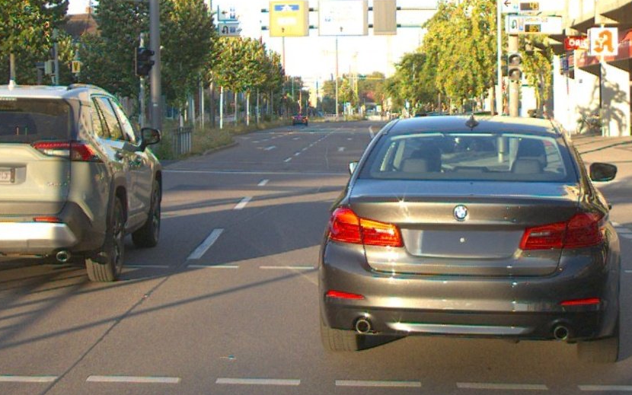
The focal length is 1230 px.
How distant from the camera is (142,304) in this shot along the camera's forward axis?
9771 mm

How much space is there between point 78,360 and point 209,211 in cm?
1063

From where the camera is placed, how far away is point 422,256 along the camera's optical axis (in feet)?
21.6

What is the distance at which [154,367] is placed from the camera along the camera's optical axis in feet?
24.2

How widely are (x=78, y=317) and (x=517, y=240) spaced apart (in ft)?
12.4

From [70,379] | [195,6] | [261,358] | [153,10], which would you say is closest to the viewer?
[70,379]

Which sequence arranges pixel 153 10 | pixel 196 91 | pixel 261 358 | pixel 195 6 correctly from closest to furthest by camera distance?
pixel 261 358
pixel 153 10
pixel 195 6
pixel 196 91

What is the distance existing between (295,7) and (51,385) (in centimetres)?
6171

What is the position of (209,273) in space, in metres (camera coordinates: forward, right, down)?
(11.48, -0.98, 0.66)

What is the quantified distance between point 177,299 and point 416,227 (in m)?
3.05

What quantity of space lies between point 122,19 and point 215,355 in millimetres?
37648

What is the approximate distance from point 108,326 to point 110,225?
175 cm

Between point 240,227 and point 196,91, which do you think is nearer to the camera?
point 240,227

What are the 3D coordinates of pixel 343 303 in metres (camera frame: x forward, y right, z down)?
(6.90, 0.15, 0.56)

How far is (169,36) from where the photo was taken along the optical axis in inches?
1804

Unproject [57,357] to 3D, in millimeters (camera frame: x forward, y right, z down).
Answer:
(7703, -1588, 930)

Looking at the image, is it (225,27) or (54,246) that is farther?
(225,27)

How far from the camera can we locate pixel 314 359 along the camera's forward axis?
6.86m

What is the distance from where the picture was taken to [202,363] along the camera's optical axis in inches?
298

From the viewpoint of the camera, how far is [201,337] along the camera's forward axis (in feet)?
27.5

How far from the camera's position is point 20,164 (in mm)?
9802

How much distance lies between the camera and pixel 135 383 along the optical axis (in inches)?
280

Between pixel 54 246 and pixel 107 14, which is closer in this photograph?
pixel 54 246
